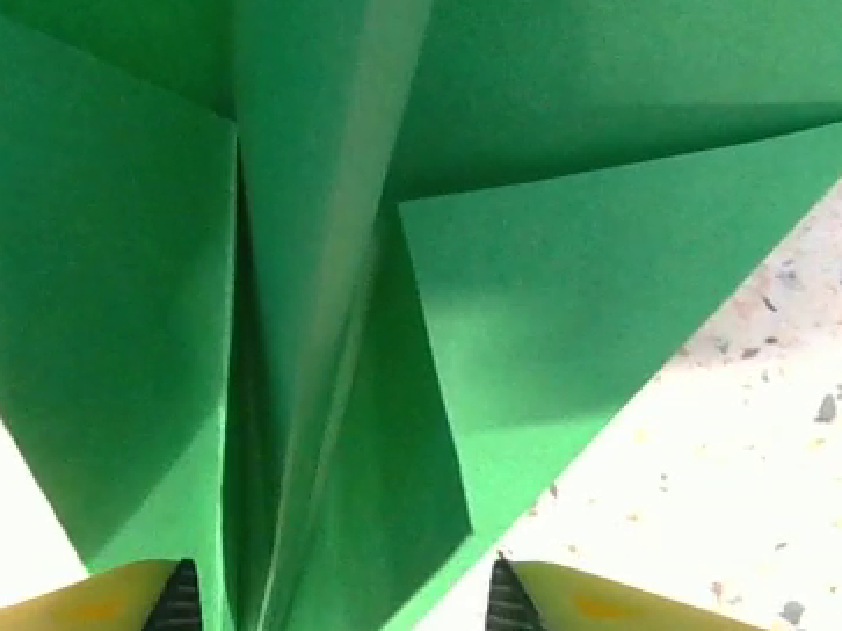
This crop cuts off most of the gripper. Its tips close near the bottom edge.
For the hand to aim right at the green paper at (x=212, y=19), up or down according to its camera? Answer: Up.
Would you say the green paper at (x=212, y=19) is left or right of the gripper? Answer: Left.
